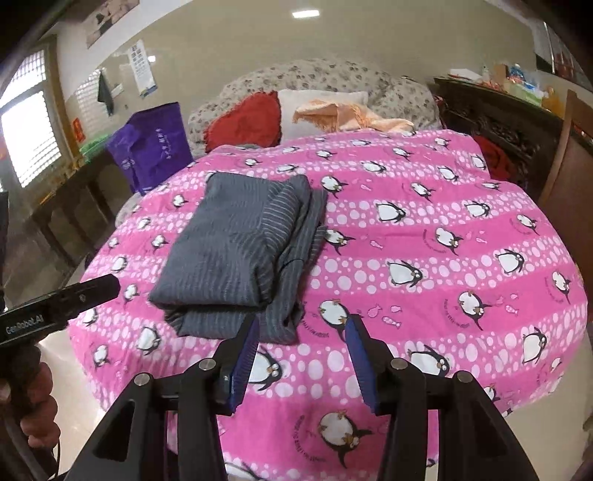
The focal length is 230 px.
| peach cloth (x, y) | (345, 115) |
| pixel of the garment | (237, 255) |
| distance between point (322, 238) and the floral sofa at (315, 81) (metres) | 0.95 |
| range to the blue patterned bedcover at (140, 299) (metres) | Blue patterned bedcover not visible |
